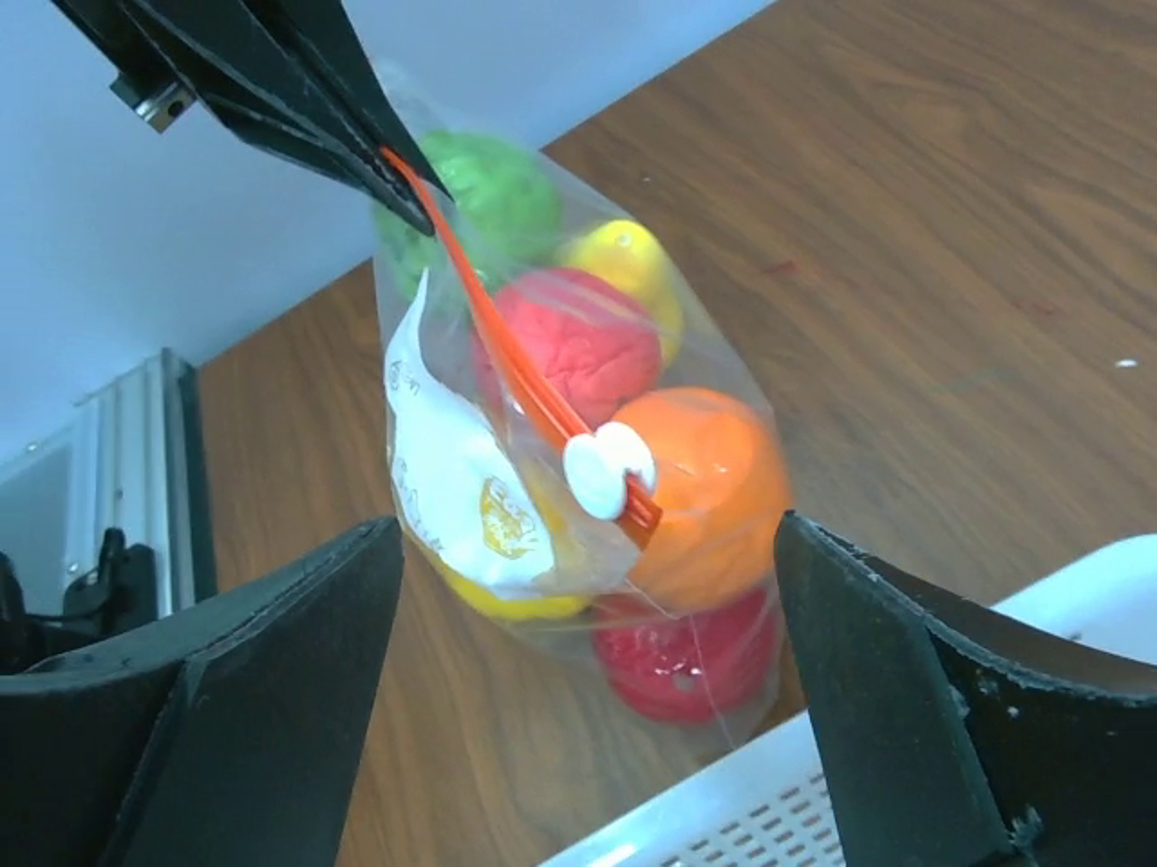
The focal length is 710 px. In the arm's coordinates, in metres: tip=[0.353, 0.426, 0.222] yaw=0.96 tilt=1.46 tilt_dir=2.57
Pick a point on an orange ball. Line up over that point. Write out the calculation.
Orange ball: pixel (725, 488)
Spot straight below the gripper: (606, 555)
Error right in the picture ~ 0.022 m
Error up in the picture ~ 0.038 m
Picture right, in the arm's axes = (cos(yaw), sin(yaw)) = (cos(0.96), sin(0.96)) = (0.574, 0.819)
Picture up, in the arm's axes = (-sin(yaw), cos(yaw)) = (-0.819, 0.574)
Move = error right * picture right + error up * picture up = 0.022 * (0.574, 0.819) + 0.038 * (-0.819, 0.574) = (-0.018, 0.040) m
New position = tip + move = (0.353, 0.426) + (-0.018, 0.040) = (0.335, 0.466) m
Length of the move = sqrt((-0.018)**2 + 0.040**2) = 0.044 m
Lined up before moving (within 0.02 m)? 0.044 >= 0.02, so no
